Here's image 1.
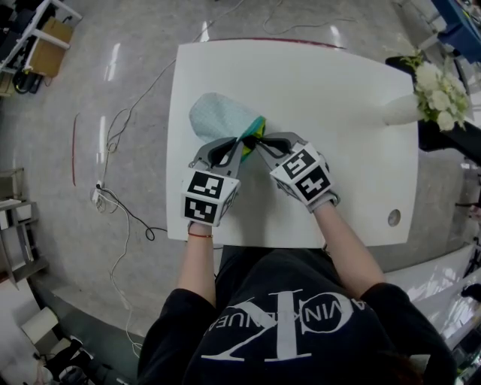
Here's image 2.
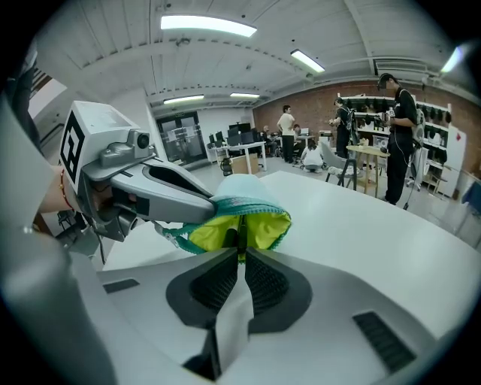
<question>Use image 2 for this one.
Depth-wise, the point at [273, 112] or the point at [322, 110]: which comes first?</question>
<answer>point at [322, 110]</answer>
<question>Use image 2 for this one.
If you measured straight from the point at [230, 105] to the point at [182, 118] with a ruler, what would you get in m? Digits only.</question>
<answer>2.28</answer>
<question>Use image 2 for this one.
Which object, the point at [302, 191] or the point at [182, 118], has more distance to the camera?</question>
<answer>point at [182, 118]</answer>
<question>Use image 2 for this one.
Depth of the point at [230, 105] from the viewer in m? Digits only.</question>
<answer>4.46</answer>
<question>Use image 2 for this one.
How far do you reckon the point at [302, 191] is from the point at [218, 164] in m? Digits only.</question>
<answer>4.76</answer>
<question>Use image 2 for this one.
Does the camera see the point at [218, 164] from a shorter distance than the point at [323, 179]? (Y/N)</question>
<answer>N.</answer>
